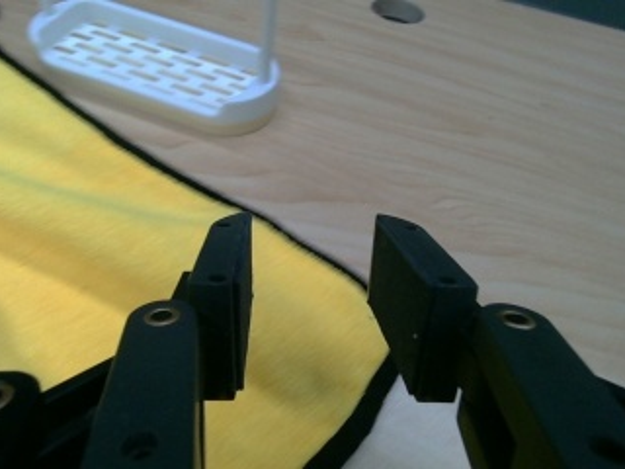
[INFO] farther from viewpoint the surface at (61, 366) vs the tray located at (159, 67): The tray located at (159, 67).
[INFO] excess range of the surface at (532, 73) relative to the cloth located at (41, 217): 15 cm.
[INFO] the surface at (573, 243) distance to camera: 24 cm.
